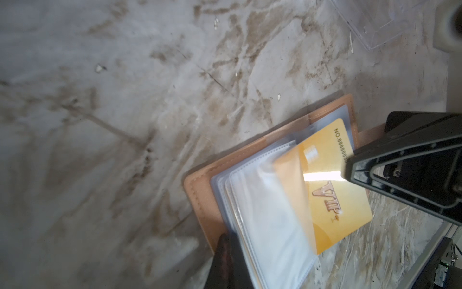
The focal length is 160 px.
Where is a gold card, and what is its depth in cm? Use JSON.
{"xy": [329, 203], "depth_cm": 11.8}
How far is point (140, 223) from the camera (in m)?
0.079
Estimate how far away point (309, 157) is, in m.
0.112
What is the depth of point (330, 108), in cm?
14.0
